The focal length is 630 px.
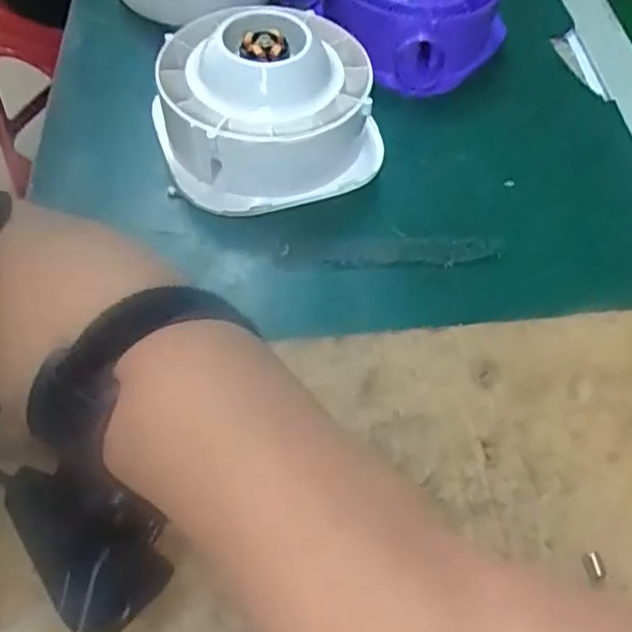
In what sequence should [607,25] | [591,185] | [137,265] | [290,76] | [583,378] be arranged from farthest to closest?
[607,25] > [591,185] > [290,76] > [583,378] > [137,265]

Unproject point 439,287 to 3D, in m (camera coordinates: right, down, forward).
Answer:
(0.070, -0.016, 0.358)

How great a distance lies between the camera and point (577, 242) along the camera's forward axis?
0.38 meters

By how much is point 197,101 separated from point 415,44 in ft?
0.52

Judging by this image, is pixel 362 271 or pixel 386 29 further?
pixel 386 29

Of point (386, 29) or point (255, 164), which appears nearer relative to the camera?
point (255, 164)

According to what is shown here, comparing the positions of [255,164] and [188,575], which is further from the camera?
[255,164]

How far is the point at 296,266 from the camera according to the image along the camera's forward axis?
356 mm

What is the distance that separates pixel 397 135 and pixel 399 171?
0.04 m

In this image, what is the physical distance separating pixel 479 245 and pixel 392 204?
0.06 m

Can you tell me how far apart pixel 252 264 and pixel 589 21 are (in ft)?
1.18

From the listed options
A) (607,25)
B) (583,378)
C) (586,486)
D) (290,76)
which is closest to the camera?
(586,486)

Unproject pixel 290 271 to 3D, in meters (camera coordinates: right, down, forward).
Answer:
(-0.014, -0.025, 0.353)

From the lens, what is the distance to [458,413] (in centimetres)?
30.7

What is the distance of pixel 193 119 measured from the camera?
35.4cm

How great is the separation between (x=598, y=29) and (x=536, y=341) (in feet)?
1.04

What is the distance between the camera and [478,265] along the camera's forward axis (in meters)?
0.37

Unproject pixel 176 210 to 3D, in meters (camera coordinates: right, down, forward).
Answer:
(-0.085, -0.065, 0.387)

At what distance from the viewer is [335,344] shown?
32.5cm

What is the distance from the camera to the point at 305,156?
1.199ft

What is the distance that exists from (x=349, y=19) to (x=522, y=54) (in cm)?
13.4

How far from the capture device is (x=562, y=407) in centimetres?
31.3

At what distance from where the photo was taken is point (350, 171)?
0.39m
